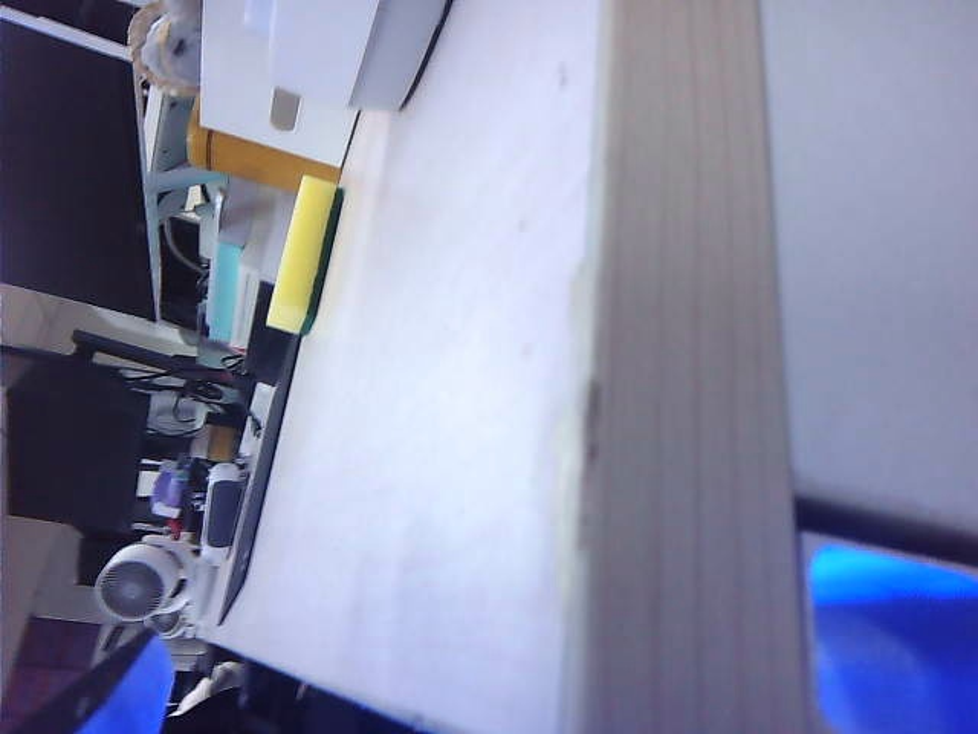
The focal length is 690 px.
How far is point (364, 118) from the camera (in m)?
0.510
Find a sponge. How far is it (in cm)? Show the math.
Position in the image: (314, 222)
Opposite edges: (287, 330), (325, 180)
Size in the image = sqrt((325 - 287)**2 + (330 - 180)**2) = 155 px
Physical size ~ 11.3 cm
Depth = focal length * physical size / size in the image = 690 * 11.3 / 155 = 50.3 cm
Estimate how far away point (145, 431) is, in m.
1.726
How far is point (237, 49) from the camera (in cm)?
51.5
